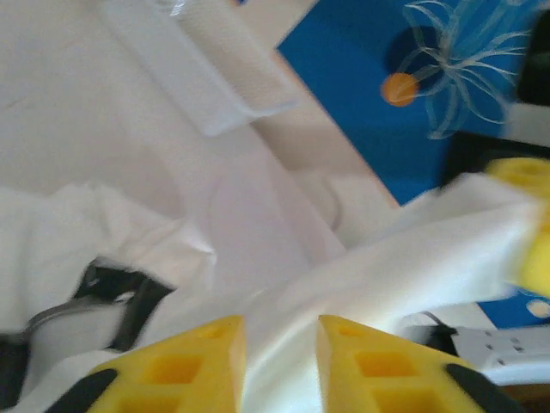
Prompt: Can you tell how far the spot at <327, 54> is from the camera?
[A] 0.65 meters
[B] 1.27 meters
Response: [A] 0.65 meters

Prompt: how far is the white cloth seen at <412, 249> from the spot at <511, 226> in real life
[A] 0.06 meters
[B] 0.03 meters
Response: [B] 0.03 meters

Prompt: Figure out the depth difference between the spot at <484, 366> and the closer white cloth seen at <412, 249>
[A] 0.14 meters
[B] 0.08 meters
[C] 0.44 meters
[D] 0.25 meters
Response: [D] 0.25 meters

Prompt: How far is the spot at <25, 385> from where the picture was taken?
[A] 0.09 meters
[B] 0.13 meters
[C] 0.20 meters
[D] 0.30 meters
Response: [C] 0.20 meters

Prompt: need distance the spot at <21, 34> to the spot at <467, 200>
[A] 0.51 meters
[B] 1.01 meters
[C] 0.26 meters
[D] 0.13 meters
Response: [A] 0.51 meters

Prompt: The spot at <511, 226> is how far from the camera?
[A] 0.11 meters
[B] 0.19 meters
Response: [A] 0.11 meters

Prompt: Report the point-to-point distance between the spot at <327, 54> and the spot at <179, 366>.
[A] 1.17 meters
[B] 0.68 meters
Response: [B] 0.68 meters

